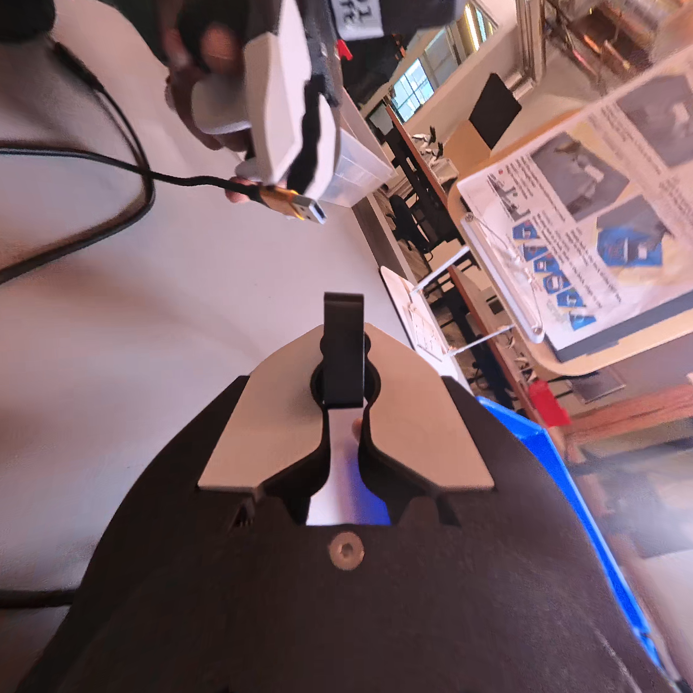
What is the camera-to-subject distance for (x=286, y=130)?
0.123 m

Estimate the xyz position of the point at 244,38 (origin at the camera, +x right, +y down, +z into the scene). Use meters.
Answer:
(-0.045, -0.135, 0.128)

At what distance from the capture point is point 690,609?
88.93 inches

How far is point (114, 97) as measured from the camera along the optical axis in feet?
0.733

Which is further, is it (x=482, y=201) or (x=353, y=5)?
(x=482, y=201)

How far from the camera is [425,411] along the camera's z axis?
8.2 cm

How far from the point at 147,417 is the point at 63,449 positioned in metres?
0.030

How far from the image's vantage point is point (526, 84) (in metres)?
4.066

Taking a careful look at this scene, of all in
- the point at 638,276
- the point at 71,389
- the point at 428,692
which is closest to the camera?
the point at 428,692

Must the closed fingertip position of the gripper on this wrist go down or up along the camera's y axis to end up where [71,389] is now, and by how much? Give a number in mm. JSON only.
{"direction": "down", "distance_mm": 27}

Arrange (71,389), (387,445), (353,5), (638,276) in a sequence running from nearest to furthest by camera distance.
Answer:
(387,445), (71,389), (353,5), (638,276)

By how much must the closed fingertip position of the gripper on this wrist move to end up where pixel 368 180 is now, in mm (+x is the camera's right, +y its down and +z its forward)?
(36, -260, 325)

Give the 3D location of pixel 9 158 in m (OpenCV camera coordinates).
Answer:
(-0.170, -0.095, 0.147)

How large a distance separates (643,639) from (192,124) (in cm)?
57.3

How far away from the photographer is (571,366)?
39.3cm

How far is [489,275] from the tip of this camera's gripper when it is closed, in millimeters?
372

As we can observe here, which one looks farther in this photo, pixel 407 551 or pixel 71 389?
pixel 71 389

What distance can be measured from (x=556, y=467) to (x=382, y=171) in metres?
0.496

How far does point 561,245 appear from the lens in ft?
1.331

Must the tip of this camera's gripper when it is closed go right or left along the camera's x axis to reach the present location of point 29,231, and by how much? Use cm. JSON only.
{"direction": "left", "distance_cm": 15.1}

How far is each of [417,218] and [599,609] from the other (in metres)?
3.279

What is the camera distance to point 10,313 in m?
0.120

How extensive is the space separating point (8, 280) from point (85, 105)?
0.162 m

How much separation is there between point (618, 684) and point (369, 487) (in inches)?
1.94

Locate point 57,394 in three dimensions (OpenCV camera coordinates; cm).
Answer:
(-11.9, 2.0, 11.9)

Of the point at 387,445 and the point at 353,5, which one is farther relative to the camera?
the point at 353,5

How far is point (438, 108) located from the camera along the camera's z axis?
14.459ft
